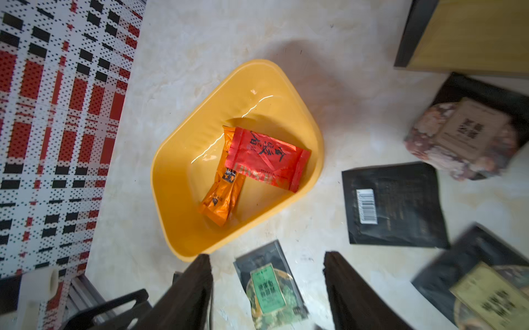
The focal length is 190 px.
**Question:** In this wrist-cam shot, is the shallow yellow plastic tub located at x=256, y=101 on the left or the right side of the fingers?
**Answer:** left

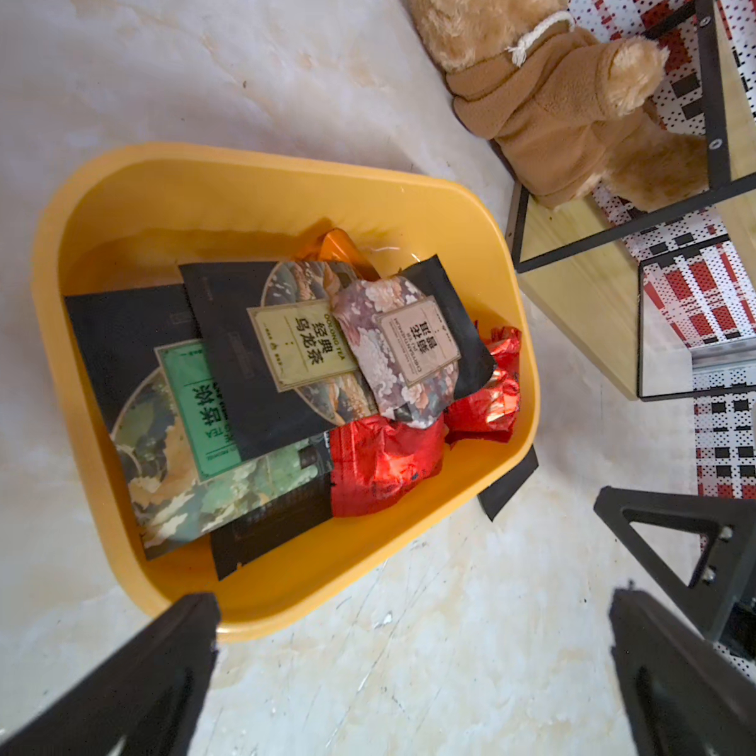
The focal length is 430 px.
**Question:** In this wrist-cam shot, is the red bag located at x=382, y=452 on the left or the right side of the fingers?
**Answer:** left

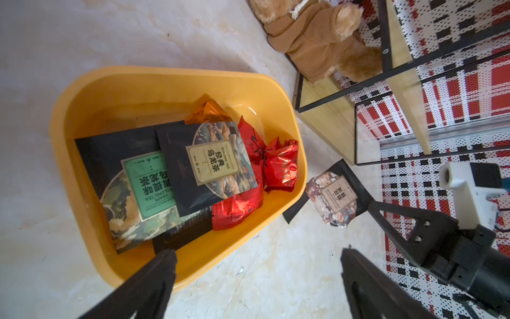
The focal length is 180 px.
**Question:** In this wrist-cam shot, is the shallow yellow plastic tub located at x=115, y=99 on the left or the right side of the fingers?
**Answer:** left

